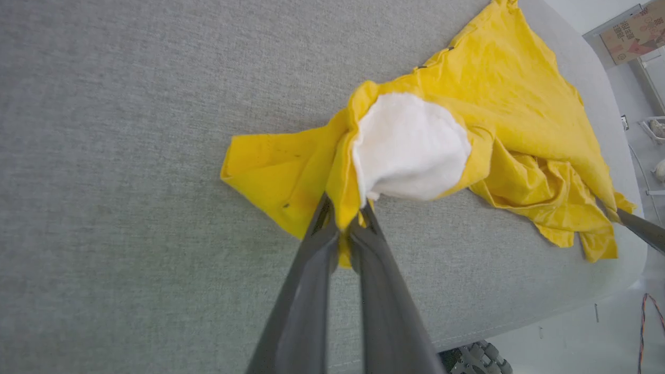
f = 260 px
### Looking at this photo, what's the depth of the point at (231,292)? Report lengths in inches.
5.2 in.

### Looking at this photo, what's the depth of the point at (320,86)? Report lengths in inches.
6.1 in.

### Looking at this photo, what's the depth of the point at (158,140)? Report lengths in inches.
4.6 in.

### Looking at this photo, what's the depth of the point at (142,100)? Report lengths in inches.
4.5 in.

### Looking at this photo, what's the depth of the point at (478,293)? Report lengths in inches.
8.6 in.

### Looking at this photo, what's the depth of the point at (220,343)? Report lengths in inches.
5.1 in.

